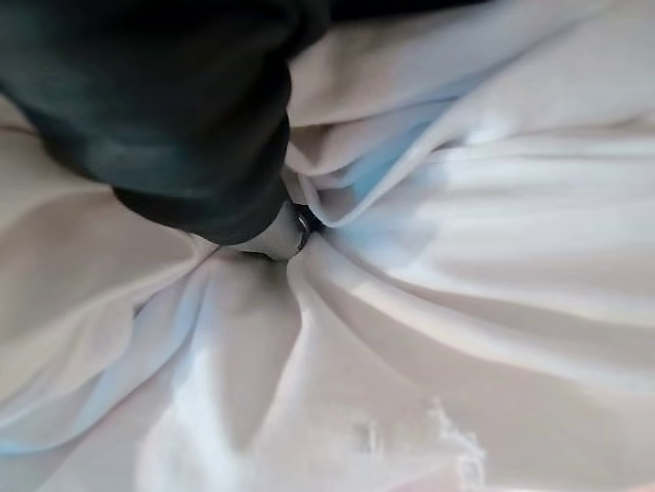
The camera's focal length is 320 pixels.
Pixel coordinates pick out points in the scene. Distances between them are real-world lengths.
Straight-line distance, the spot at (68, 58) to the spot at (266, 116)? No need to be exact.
Roughly 4 cm
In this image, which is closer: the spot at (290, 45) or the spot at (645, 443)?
The spot at (290, 45)
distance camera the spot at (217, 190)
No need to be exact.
Roughly 8 cm
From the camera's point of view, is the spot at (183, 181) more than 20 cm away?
No
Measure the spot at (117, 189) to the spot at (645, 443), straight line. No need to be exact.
Roughly 17 cm
